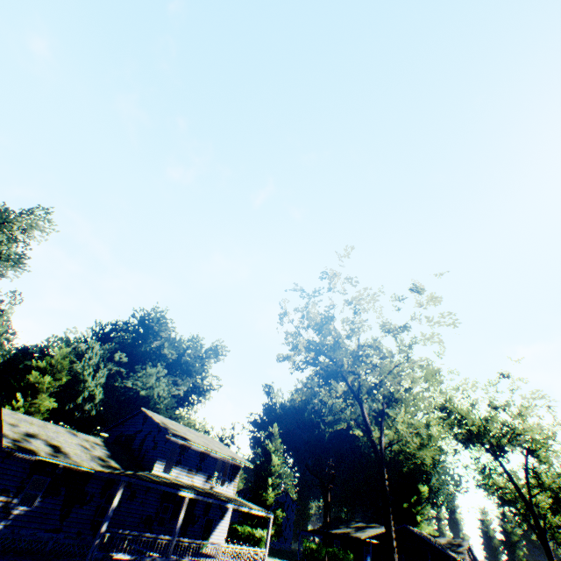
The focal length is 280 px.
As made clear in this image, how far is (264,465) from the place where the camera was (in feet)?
171

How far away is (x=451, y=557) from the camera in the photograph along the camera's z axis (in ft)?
111

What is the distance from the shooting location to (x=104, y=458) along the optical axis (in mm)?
21266

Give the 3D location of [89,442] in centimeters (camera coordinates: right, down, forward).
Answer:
(-1548, 1313, 2278)

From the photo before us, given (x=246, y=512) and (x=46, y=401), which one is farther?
(x=246, y=512)

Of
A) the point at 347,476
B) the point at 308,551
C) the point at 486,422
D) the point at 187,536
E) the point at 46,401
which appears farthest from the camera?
the point at 347,476

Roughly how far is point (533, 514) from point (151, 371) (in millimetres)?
53476

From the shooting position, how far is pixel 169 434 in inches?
926

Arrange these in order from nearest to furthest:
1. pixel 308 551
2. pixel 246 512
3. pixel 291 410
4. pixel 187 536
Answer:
pixel 187 536 < pixel 308 551 < pixel 246 512 < pixel 291 410

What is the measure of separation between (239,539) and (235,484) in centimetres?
2296

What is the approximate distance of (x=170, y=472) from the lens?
2384 cm

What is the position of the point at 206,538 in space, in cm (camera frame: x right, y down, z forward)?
(-656, 2286, 2484)

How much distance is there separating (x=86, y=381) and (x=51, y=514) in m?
21.7

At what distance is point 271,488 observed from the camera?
47.9 meters

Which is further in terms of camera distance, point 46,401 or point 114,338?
point 114,338

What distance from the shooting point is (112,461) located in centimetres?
2141

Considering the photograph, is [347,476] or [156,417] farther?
[347,476]

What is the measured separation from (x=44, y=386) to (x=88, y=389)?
16.7ft

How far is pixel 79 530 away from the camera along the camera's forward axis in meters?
18.2

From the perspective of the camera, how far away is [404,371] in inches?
934

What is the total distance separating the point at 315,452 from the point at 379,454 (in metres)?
46.6

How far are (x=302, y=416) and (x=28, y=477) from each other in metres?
62.2

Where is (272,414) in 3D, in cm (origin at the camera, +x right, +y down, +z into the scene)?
(-214, 3428, 7194)
